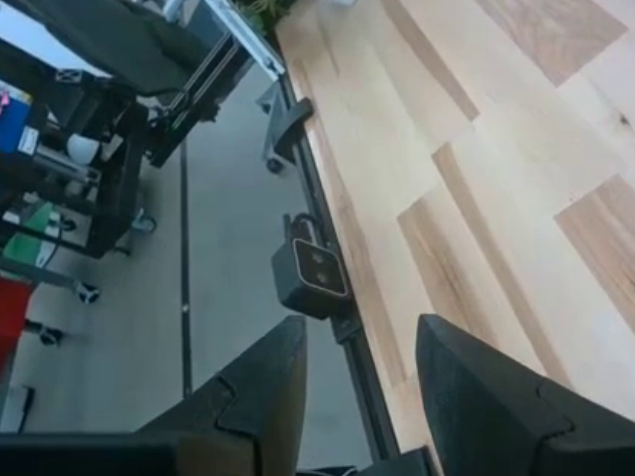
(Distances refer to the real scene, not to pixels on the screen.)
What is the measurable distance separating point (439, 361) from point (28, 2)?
5.804ft

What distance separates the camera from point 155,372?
7.853ft

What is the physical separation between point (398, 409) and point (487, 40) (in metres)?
0.27

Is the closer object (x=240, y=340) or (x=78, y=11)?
(x=78, y=11)

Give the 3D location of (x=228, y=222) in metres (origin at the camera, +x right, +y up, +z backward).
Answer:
(-0.428, 0.073, -2.405)

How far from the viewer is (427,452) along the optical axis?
27.5 centimetres

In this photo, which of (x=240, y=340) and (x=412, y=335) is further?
(x=240, y=340)

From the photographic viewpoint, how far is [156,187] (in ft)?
10.94

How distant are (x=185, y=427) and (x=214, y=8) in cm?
62.4

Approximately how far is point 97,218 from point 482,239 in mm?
3154

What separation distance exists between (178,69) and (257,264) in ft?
2.74

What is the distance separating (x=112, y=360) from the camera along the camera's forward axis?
2839 millimetres

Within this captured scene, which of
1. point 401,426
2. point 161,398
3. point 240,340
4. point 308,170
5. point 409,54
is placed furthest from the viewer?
point 161,398

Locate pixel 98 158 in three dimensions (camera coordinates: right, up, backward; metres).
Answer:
(-1.494, 0.543, -3.388)

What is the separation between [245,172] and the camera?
246.9 cm

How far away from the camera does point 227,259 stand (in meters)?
2.28

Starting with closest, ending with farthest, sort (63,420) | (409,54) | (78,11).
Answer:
1. (409,54)
2. (78,11)
3. (63,420)

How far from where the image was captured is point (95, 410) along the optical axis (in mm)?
2743

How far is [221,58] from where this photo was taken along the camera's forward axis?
0.71 metres

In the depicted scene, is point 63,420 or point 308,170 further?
point 63,420

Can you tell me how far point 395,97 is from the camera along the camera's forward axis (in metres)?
0.41

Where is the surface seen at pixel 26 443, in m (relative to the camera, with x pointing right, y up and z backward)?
(-0.021, -0.015, -0.035)

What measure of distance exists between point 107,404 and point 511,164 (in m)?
2.82
